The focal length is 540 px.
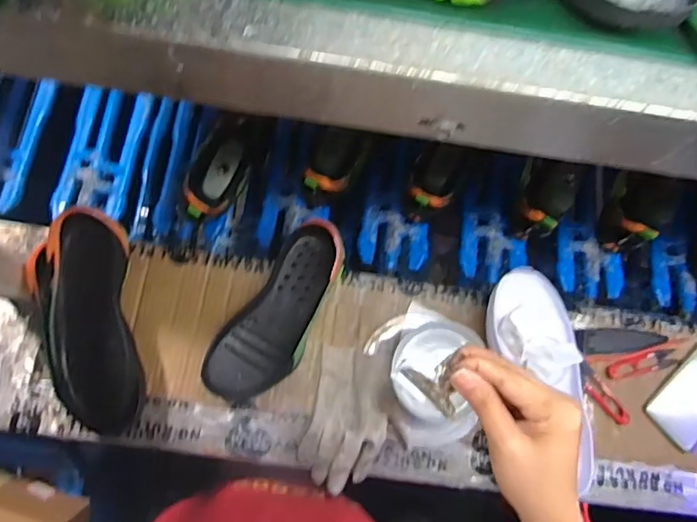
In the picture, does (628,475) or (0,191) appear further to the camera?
(0,191)

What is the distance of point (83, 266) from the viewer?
58.5 cm

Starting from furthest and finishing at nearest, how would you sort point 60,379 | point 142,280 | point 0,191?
point 0,191 → point 142,280 → point 60,379

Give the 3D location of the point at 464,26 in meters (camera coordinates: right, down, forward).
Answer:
(0.074, -0.150, 0.342)

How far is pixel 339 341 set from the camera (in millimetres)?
654

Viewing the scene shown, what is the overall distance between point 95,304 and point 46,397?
0.462 feet

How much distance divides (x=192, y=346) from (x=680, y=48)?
556mm

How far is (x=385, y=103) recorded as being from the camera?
14.20 inches

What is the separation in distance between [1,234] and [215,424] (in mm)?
350

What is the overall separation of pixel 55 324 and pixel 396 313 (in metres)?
0.391

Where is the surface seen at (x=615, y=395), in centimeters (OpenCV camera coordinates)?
(32.7, 16.5, 65.8)

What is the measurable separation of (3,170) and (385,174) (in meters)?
0.529

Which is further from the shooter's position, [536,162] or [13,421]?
[536,162]

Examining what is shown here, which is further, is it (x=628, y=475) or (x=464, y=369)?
(x=628, y=475)

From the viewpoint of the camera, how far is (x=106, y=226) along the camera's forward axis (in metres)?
0.576

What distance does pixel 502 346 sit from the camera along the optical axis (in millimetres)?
620

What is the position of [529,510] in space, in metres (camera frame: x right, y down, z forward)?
(0.115, 0.158, 0.340)

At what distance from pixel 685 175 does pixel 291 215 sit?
46.5cm

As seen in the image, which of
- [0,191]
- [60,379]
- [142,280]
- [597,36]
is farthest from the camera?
[0,191]

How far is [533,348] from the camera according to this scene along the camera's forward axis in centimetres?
61.4

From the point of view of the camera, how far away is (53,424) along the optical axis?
61.6 cm

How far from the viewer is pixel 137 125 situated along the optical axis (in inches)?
30.80

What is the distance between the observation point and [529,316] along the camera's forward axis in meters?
0.612
